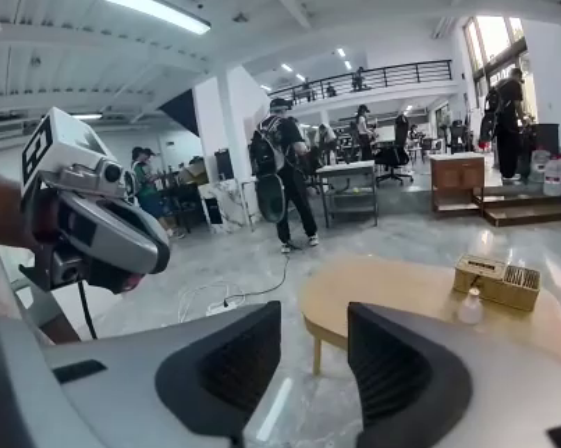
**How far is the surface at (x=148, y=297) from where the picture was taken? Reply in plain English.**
The range from the camera to the surface at (x=148, y=297) is 203.3 centimetres.

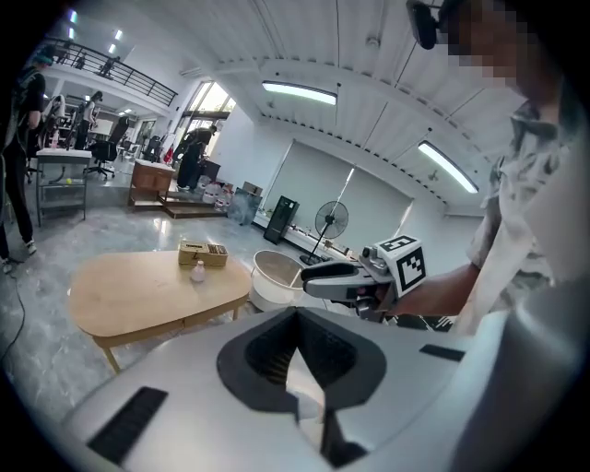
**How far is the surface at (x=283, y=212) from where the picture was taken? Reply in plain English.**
The range from the camera to the surface at (x=283, y=212) is 308.2 centimetres.

